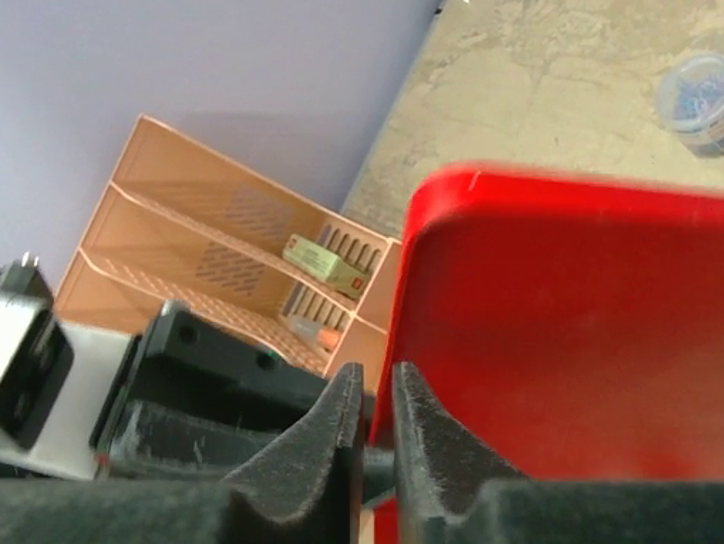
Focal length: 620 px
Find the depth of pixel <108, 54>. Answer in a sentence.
The distance between the lens and pixel <108, 54> is 68.7 centimeters.
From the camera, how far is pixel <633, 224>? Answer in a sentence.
From the lens, pixel <633, 224> is about 12.9 centimeters away.
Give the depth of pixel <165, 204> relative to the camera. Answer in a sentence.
Looking through the camera, pixel <165, 204> is about 72.1 centimeters away.
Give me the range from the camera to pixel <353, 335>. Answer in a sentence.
Along the camera's viewing axis, pixel <353, 335> is 60.3 centimeters out.
